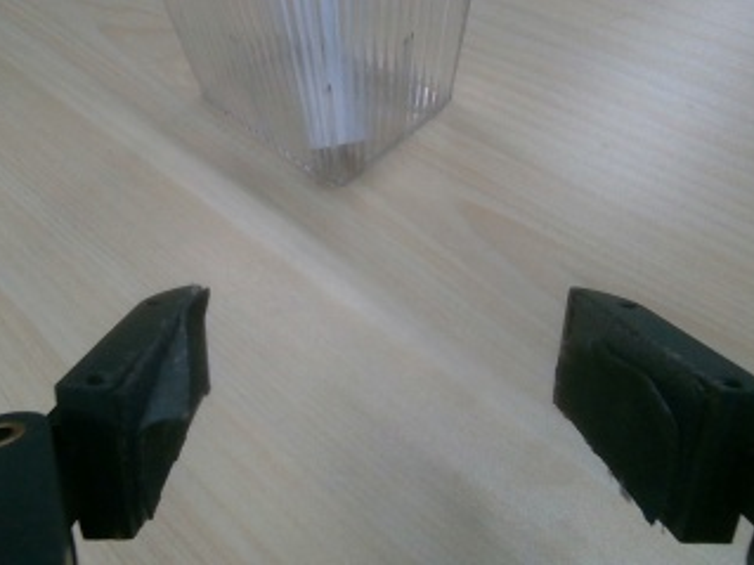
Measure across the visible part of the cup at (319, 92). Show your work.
Real size ≈ 11.7 cm
Edges: (202, 92), (452, 92)
Size in pixels = 452 − 202 = 250 px
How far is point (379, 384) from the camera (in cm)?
17.2
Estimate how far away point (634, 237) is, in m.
0.194
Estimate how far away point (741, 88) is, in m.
0.230
